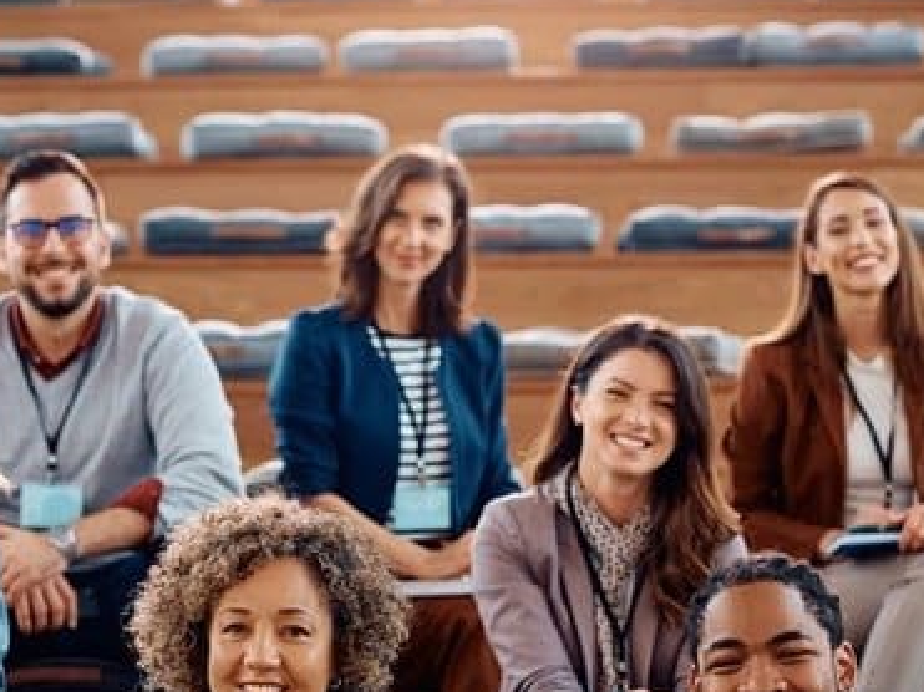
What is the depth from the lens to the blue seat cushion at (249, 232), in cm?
423.8
